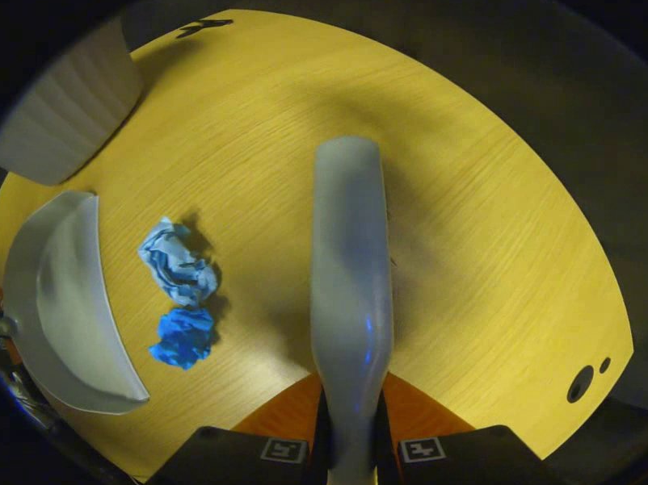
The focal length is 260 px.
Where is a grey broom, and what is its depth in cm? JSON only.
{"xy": [350, 287], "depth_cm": 10.1}
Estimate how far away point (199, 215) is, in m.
0.150
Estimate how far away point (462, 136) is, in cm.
17.7
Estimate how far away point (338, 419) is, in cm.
9.1
